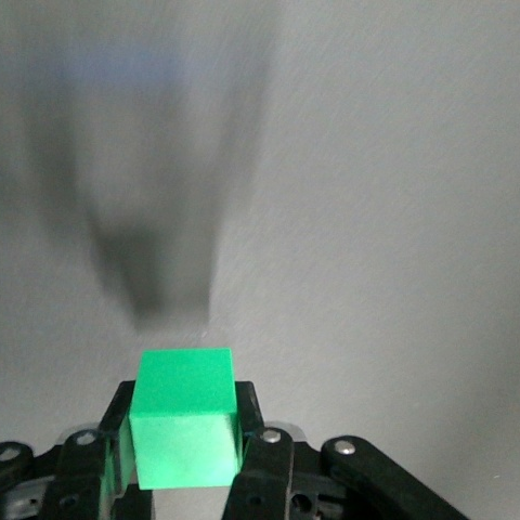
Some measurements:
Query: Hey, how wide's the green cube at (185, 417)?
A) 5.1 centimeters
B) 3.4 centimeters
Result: B
